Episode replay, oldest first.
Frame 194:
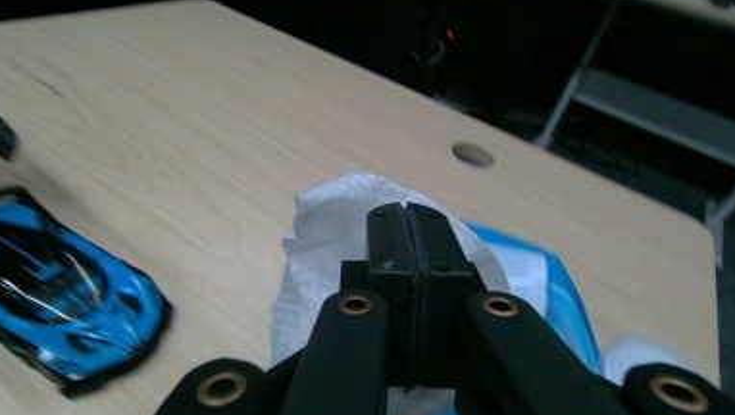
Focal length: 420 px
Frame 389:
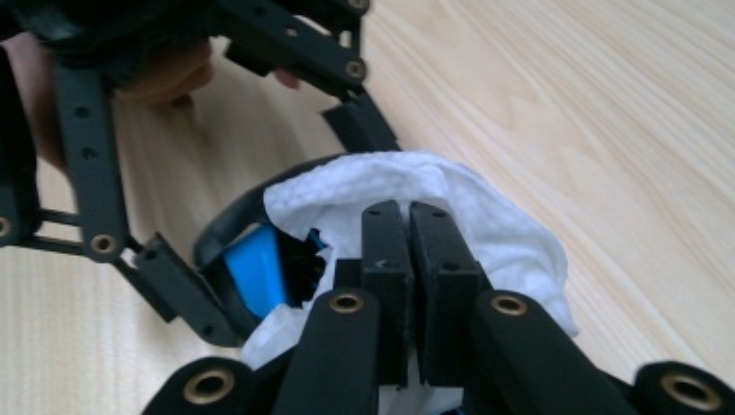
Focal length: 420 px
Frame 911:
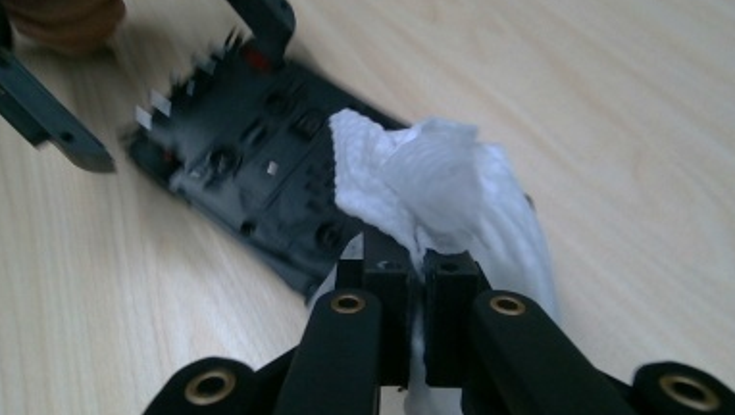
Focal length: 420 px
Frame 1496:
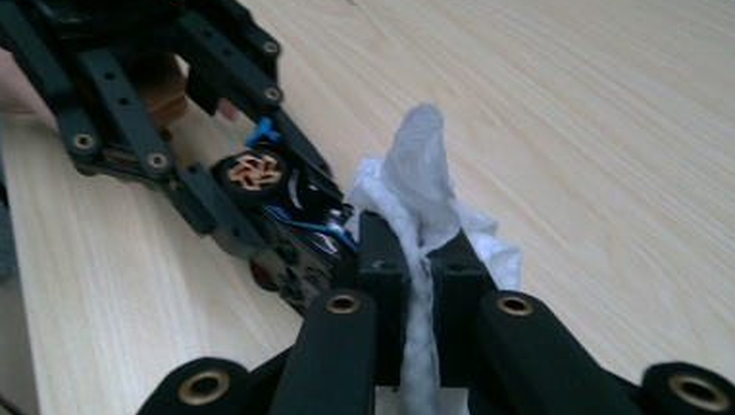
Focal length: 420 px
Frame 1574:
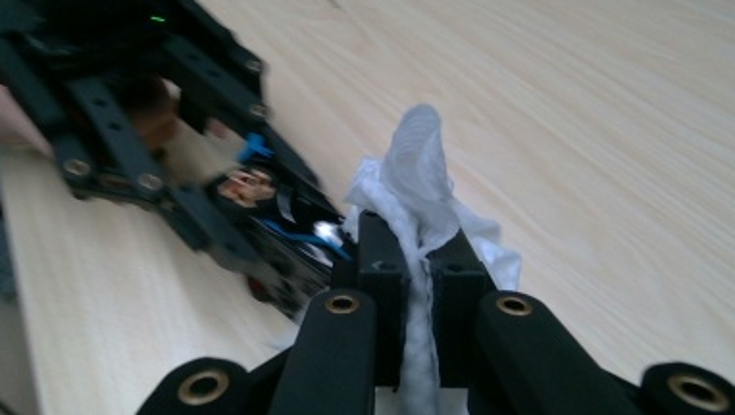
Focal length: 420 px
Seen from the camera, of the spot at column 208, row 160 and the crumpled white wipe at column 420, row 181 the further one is the spot at column 208, row 160.
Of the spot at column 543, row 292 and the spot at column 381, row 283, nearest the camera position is the spot at column 381, row 283.
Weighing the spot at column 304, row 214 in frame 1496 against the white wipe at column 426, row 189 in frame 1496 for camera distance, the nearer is the white wipe at column 426, row 189 in frame 1496.
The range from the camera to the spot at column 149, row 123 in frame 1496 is 5.6 inches.
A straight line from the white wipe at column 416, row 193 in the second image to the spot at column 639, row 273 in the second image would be 4.3 inches long.
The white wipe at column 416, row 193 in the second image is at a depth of 3.5 inches.
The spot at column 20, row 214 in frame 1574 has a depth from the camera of 8.6 inches.
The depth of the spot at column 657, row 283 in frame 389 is 5.8 inches.
